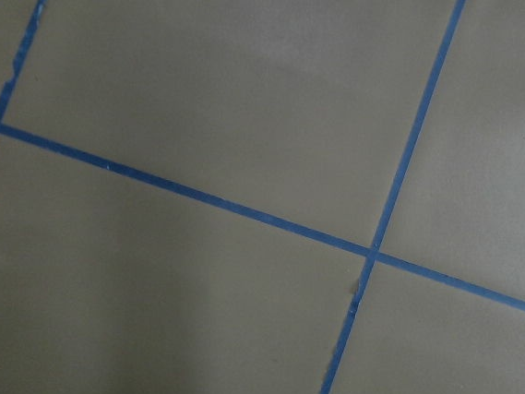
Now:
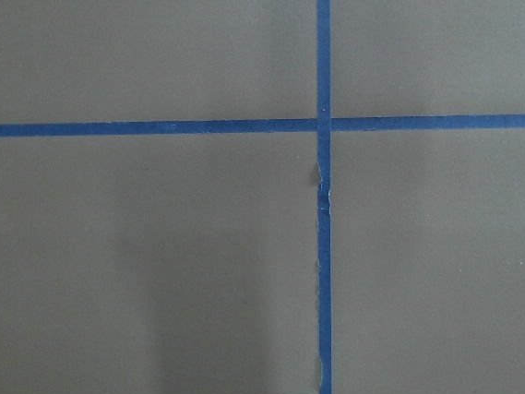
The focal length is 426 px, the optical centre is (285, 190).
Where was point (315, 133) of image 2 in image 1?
[364, 258]
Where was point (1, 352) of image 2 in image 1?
[72, 344]
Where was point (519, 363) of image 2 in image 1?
out of view
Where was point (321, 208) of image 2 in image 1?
[351, 310]
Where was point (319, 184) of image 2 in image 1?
[355, 293]
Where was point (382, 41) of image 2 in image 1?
[428, 212]
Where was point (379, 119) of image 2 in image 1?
[409, 263]
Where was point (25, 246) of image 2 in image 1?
[123, 269]
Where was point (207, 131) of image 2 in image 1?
[292, 231]
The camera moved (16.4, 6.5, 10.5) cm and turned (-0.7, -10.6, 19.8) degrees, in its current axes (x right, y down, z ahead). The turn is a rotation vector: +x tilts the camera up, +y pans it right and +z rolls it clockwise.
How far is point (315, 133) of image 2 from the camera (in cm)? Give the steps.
Match in image 1: (364, 258)
Lens distortion: small
With the camera's turn undone = (364, 258) rotated by (0.7, 10.6, -19.8) degrees = (467, 210)
Shift in x = 467 - 315 = 152 px
Pixels from centre = 467 - 285 = 182 px
Depth = (focal length * move right - pixels from centre * move ahead) / shift = (426 * 16.4 - 182 * 10.5) / 152 = (6986.4 - 1911) / 152 = 5075.4 / 152 = 33.4 cm
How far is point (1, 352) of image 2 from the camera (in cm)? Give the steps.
Match in image 1: (72, 344)
Lens distortion: small
With the camera's turn undone = (72, 344) rotated by (0.7, 10.6, -19.8) degrees = (220, 375)
Shift in x = 220 - 1 = 219 px
Pixels from centre = 220 - 285 = -65 px
Depth = (focal length * move right - pixels from centre * move ahead) / shift = (426 * 16.4 - (-65) * 10.5) / 219 = (6986.4 - (-682.5)) / 219 = 7668.9 / 219 = 35.0 cm
